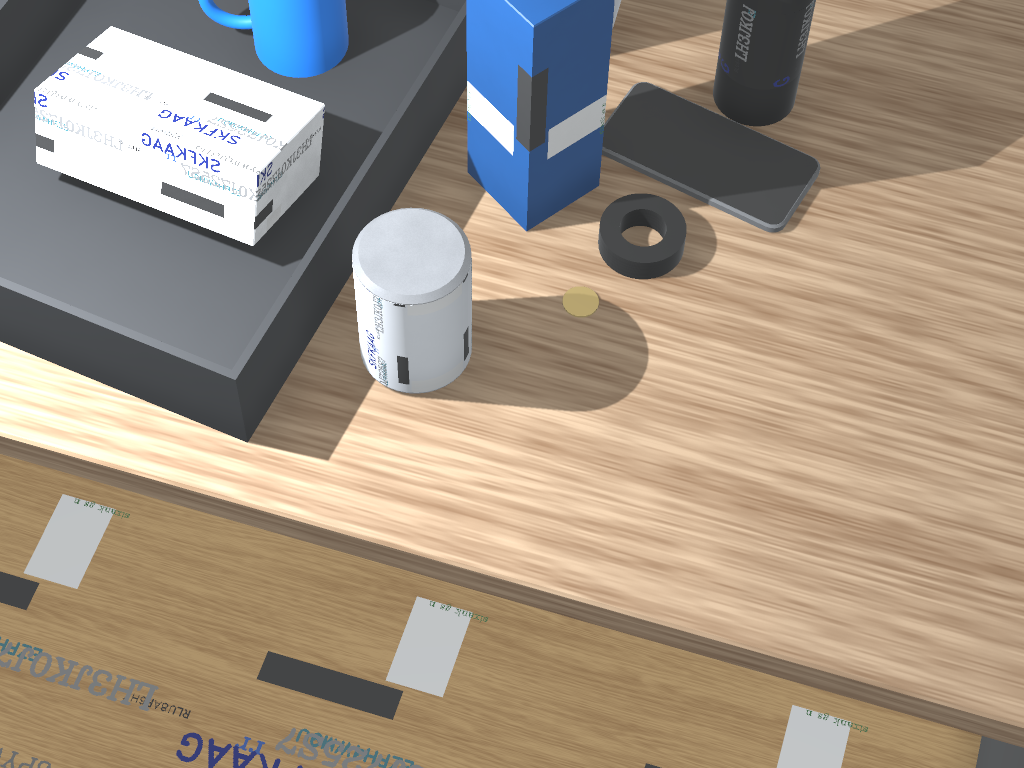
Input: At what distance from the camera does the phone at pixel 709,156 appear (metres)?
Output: ~1.38 meters
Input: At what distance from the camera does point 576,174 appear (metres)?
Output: ~1.34 meters
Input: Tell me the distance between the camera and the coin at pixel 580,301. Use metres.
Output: ~1.32 meters
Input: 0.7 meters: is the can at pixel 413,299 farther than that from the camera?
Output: Yes
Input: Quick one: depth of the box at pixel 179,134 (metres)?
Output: ~1.29 meters
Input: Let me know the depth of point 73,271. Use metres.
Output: ~1.33 meters
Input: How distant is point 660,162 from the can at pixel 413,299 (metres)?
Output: ~0.27 meters
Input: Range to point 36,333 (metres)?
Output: ~1.26 meters
